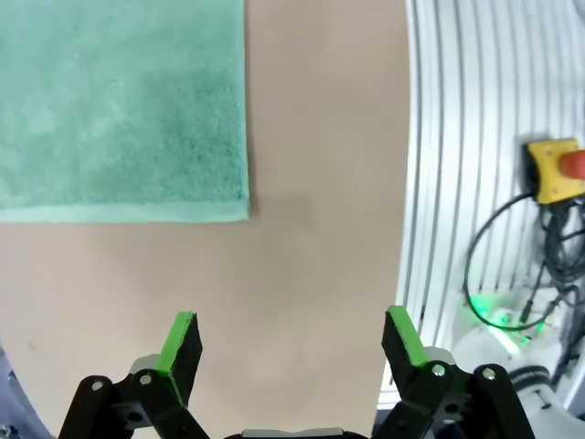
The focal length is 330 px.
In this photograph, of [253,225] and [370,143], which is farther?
[253,225]

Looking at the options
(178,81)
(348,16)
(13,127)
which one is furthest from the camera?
(13,127)

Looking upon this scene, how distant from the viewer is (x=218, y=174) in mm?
277

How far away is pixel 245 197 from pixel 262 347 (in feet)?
0.51

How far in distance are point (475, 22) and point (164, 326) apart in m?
0.54

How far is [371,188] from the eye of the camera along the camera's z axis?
270mm

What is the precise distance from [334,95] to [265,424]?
0.37m

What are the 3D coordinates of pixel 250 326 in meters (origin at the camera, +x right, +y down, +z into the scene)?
(-0.040, 0.099, 0.317)

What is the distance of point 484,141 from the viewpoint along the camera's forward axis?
1.249 feet

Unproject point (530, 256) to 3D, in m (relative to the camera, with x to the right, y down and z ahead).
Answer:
(0.371, 0.047, 0.418)

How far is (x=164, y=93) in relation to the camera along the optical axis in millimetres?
260

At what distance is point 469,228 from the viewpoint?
416 millimetres

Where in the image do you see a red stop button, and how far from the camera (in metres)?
(575, 165), 0.286 metres

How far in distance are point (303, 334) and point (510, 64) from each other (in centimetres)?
43.7

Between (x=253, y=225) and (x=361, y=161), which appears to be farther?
(x=253, y=225)

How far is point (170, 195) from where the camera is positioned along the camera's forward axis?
285mm

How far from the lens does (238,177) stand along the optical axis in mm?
277

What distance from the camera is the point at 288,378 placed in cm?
33.2
